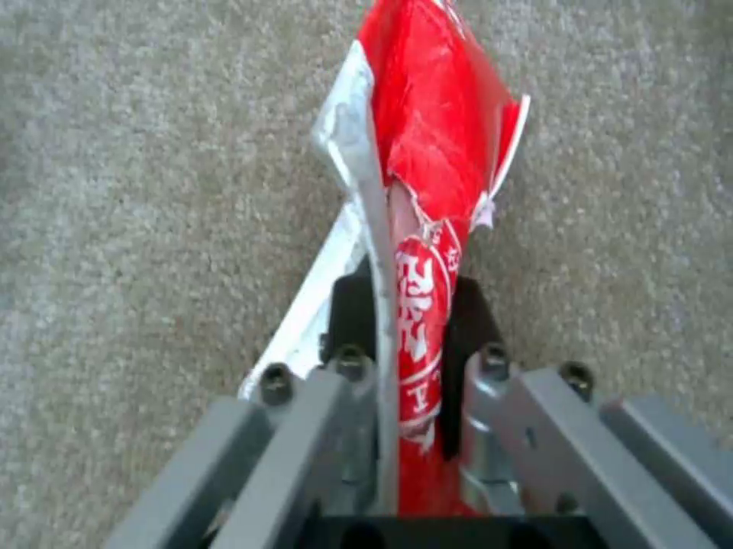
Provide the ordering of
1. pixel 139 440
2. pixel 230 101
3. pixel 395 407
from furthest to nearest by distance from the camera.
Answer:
pixel 230 101, pixel 139 440, pixel 395 407

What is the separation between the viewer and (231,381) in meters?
0.125

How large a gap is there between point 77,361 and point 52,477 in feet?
0.091

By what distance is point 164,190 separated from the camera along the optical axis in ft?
0.460

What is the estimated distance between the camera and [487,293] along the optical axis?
0.131 metres

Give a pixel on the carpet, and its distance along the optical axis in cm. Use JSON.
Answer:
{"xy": [153, 190], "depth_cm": 14.0}

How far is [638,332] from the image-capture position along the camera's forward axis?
127 millimetres

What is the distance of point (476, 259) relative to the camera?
13.3 cm

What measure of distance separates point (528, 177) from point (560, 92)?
0.033 m

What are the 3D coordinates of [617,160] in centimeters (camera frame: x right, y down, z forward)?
(9.6, -3.3, 14.1)

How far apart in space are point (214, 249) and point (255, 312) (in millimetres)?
24

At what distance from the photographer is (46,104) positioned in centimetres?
14.8

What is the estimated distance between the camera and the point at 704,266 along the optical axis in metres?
0.131

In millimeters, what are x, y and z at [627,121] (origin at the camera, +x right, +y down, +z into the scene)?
(102, -46, 144)

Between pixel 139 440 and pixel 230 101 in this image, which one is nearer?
pixel 139 440

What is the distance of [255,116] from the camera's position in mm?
147

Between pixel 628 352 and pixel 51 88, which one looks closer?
pixel 628 352

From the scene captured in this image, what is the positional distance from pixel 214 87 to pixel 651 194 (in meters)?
0.172
